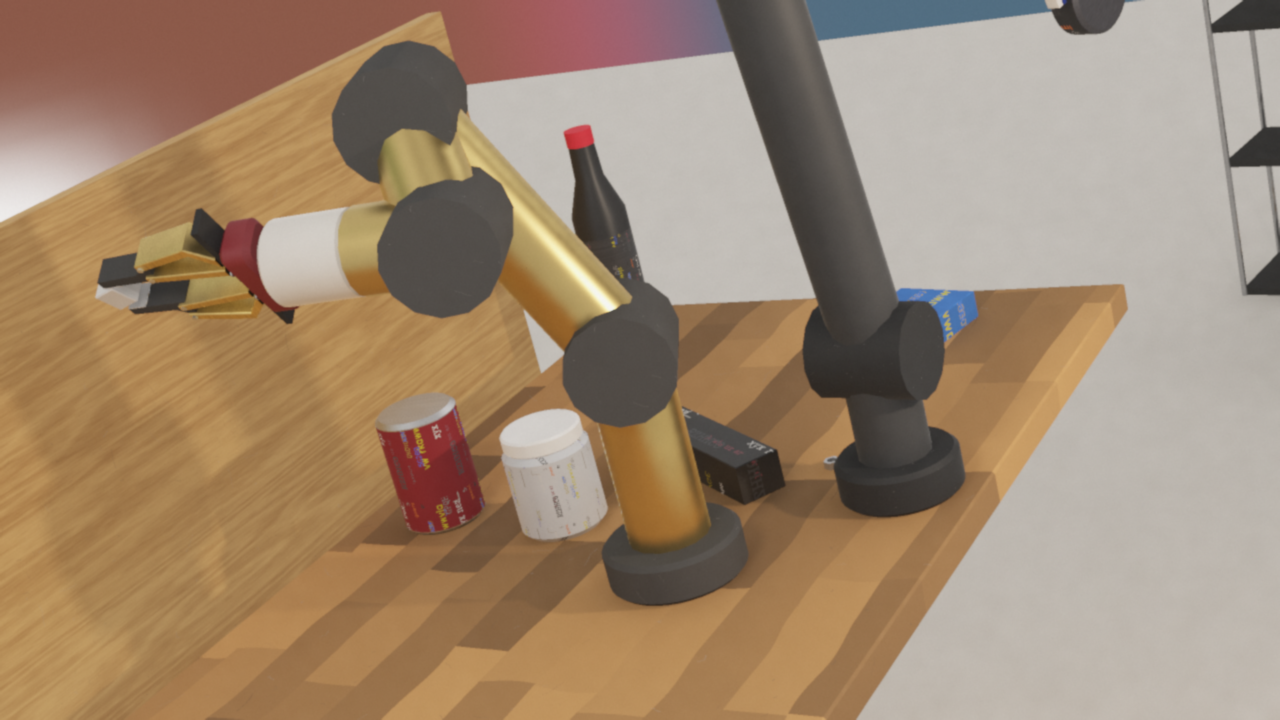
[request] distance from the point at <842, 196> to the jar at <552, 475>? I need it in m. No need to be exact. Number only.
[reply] 0.4
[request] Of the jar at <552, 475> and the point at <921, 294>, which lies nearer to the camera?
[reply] jar at <552, 475>
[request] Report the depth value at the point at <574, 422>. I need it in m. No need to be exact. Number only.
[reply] 1.6
